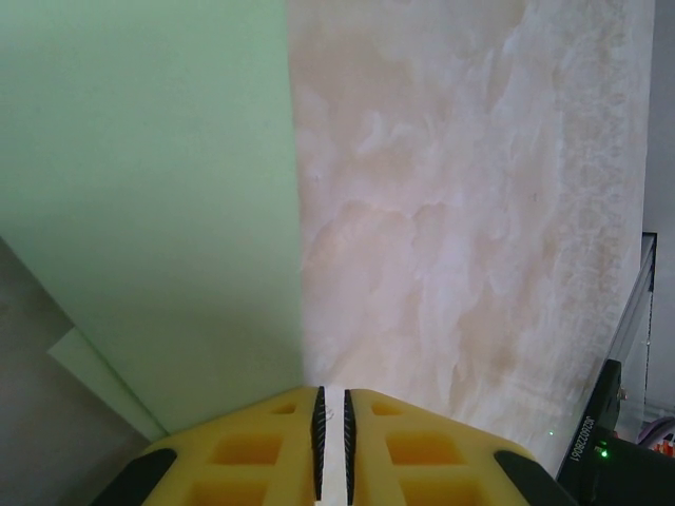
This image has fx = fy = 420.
Prompt: Say which is nearer to the lens: pixel <427, 277> or the sheet located at <157, 211>.
Response: I'd say the sheet located at <157, 211>.

Prompt: Find the distance between pixel <215, 414> and the camera.
Response: About 0.080 m from the camera.

Prompt: What's the camera depth reading for pixel <192, 158>?
Response: Its depth is about 0.071 m.

Prompt: How long would a straight line from pixel <427, 277> to the sheet located at <157, 211> be?
Response: Looks like 0.087 m.

Prompt: Pixel <350, 23> or pixel <426, 161>: which one is farther away from the camera?
Response: I'd go with pixel <426, 161>.

Prompt: Depth-wise, how much farther is pixel <576, 61> than pixel <293, 182>?
Response: Looks like 0.124 m.

